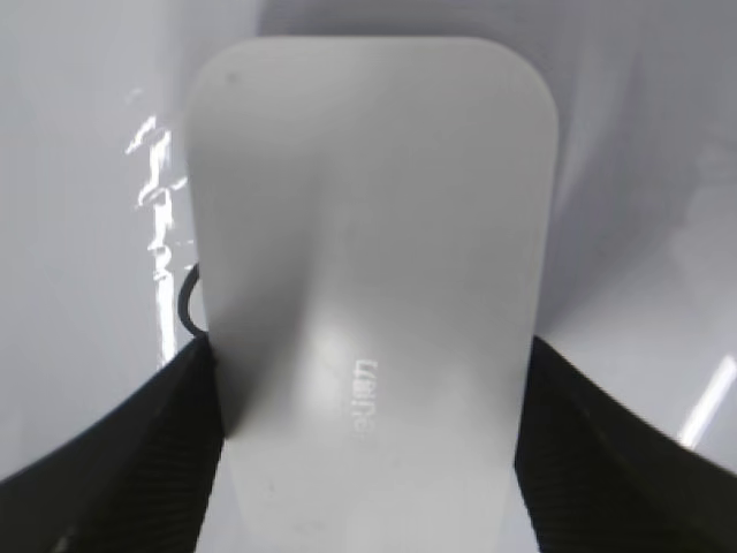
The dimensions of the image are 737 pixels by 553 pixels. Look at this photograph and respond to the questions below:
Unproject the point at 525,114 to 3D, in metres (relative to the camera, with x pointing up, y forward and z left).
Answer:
(0.024, 0.098, -0.027)

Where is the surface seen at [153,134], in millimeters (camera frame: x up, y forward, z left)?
(30, 143, 55)

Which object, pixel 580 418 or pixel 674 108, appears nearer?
pixel 580 418

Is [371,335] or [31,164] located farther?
[31,164]

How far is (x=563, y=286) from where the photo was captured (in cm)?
13.6

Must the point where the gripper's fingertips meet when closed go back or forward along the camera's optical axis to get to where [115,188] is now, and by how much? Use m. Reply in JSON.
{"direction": "forward", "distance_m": 0.032}

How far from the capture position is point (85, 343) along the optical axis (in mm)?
186

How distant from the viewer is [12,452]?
22.7cm

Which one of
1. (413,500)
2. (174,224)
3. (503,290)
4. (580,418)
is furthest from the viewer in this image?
(174,224)

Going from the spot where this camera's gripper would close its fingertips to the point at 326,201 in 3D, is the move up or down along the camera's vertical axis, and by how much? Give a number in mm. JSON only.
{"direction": "up", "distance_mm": 35}

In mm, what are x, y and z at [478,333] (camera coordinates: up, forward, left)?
(-15, 112, -21)

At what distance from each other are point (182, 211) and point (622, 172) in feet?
0.357

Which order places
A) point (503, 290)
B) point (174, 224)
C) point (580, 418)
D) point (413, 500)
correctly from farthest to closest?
point (174, 224)
point (413, 500)
point (503, 290)
point (580, 418)

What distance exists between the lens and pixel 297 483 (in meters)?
0.129

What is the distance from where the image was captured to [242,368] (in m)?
0.116

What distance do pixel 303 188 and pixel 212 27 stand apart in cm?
5.0

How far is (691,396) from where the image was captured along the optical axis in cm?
14.3

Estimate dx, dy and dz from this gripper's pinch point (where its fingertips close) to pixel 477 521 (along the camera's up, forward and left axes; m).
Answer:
(-0.036, 0.011, -0.026)

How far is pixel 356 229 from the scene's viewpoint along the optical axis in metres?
0.105

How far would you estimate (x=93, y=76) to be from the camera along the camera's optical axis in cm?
13.9

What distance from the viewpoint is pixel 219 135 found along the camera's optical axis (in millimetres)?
100

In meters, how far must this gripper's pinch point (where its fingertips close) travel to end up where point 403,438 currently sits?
0.016

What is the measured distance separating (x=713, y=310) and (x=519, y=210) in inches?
2.43

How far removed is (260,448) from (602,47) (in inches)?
4.26

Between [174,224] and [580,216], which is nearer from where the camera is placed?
[580,216]

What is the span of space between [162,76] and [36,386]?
13.2cm

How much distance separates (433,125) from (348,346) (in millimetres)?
46
